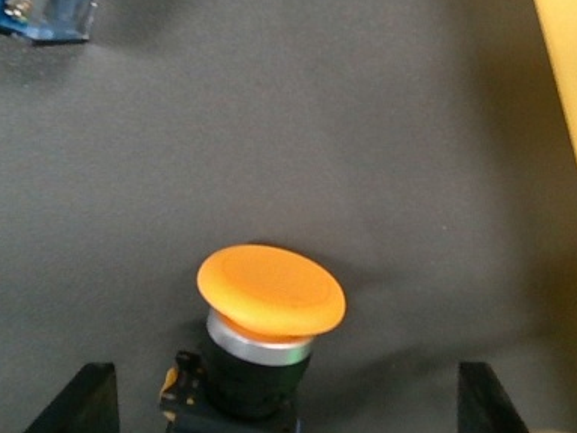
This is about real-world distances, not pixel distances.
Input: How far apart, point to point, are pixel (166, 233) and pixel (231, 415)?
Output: 5.4 centimetres
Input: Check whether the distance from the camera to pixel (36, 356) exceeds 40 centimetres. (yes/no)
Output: no
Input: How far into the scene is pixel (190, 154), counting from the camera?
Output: 16.6 centimetres
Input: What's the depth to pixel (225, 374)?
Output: 15.5 centimetres
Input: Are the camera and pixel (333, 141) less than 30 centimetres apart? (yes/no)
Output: yes
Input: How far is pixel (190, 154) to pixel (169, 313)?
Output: 4.9 centimetres
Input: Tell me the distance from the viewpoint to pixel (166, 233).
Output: 17.2 centimetres
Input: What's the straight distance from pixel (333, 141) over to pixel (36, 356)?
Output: 11.2 centimetres
